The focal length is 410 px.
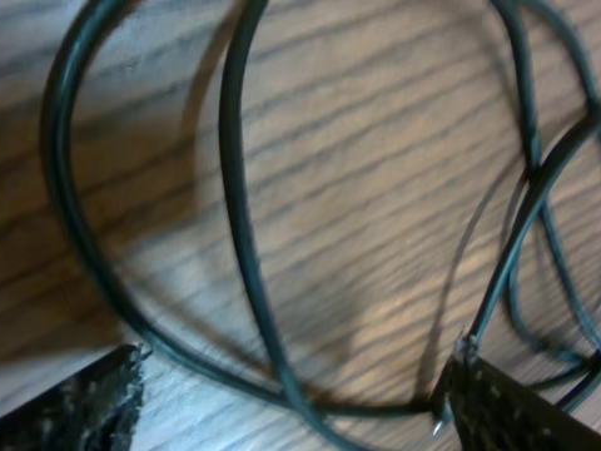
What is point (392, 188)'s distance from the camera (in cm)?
13.1

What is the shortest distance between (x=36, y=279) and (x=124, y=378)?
0.100 ft

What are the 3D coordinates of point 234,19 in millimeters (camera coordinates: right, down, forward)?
(-16, -49, 97)

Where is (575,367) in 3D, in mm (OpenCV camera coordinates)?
(146, 76, 213)

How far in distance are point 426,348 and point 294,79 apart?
0.11 metres

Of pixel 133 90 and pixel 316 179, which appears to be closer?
pixel 133 90

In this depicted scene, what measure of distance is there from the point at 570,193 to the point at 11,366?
0.21 meters

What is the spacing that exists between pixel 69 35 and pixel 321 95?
6.1 centimetres

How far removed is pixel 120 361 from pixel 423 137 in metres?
0.11

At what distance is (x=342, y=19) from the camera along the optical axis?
4.31 inches

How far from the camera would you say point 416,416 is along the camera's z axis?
166 millimetres

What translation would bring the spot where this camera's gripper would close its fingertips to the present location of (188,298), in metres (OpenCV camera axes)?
(-0.030, -0.014, 0.014)

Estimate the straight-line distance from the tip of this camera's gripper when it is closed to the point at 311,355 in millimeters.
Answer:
39

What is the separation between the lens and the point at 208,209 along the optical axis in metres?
0.11

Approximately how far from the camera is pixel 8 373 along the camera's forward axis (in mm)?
94

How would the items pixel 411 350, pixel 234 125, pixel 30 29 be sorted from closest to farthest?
pixel 30 29 < pixel 234 125 < pixel 411 350

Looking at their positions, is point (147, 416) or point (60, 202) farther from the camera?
point (147, 416)

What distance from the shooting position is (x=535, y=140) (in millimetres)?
155

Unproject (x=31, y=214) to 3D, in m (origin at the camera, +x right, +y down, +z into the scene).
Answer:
(-0.059, -0.002, 0.088)

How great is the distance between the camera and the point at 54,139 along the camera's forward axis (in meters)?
0.09

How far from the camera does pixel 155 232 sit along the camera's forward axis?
101 millimetres

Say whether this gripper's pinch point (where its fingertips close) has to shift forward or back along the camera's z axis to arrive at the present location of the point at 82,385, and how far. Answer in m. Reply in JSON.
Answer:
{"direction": "back", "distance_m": 0.023}

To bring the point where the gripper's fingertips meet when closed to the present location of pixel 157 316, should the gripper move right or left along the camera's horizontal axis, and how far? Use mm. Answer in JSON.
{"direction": "left", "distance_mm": 37}

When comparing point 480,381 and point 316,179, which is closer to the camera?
point 480,381

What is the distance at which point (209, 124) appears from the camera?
10.1cm

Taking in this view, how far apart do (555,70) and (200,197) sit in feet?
0.46

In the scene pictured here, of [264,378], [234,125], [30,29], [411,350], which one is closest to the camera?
[30,29]
